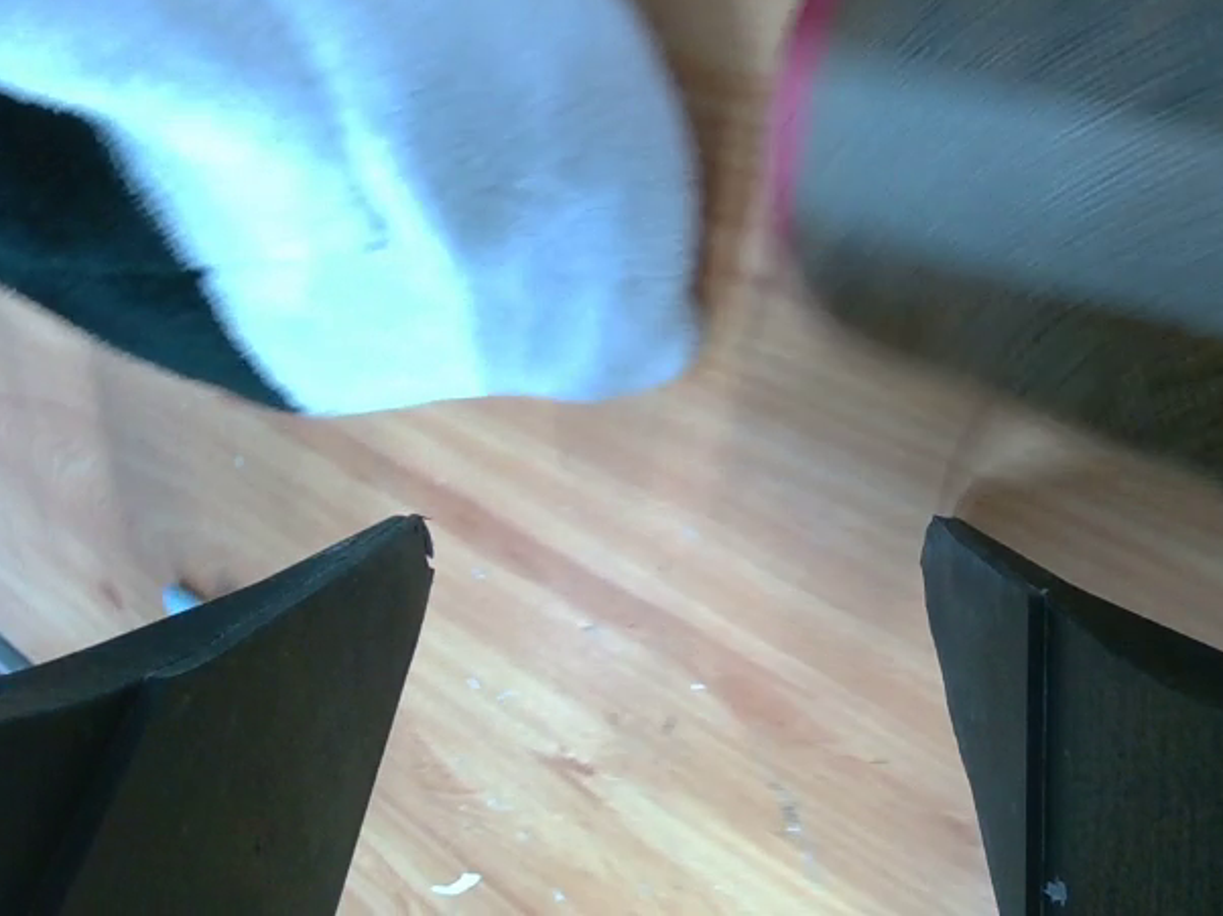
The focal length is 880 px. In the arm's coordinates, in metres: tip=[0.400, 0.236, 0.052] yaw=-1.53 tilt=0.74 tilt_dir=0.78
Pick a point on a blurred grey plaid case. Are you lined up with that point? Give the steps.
Blurred grey plaid case: at (1175, 204)
Where the gripper would land if it went straight down: (751, 481)
Error right in the picture ≈ 0.066 m
Error up in the picture ≈ 0.057 m
Picture right, in the arm's axes = (cos(yaw), sin(yaw)) = (cos(-1.53), sin(-1.53)) = (0.041, -0.999)
Picture up, in the arm's axes = (-sin(yaw), cos(yaw)) = (0.999, 0.041)
Move = error right × picture right + error up × picture up = 0.066 × (0.041, -0.999) + 0.057 × (0.999, 0.041) = (0.060, -0.064) m
Goal = tip + move = (0.400, 0.236) + (0.060, -0.064) = (0.460, 0.172) m
Length of the move = √(0.060² + (-0.064)²) = 0.088 m
Lined up (within 0.02 m)? 0.088 ≥ 0.02, so no
